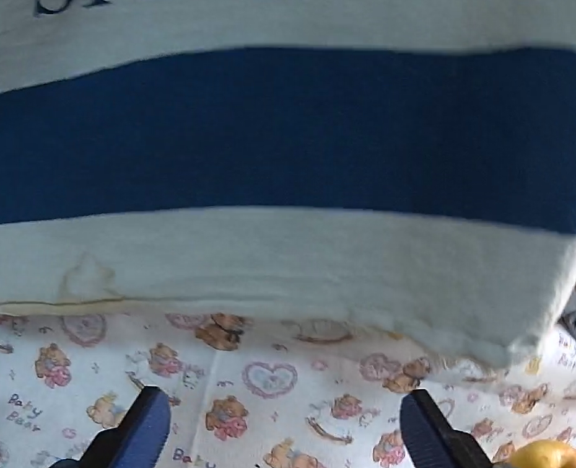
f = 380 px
Query: Report the depth value at the teddy-print cloth at (221, 436).
Result: 23.5 centimetres
Query: Report the depth value at the point at (347, 253).
Result: 14.4 centimetres
Query: Report the depth value at the point at (243, 428).
Result: 24.0 centimetres
Query: Report the depth value at the point at (264, 67).
Result: 13.5 centimetres
Query: Report the depth value at the point at (12, 433).
Result: 17.7 centimetres
Query: Report the depth value at the point at (147, 421).
Result: 8.9 centimetres
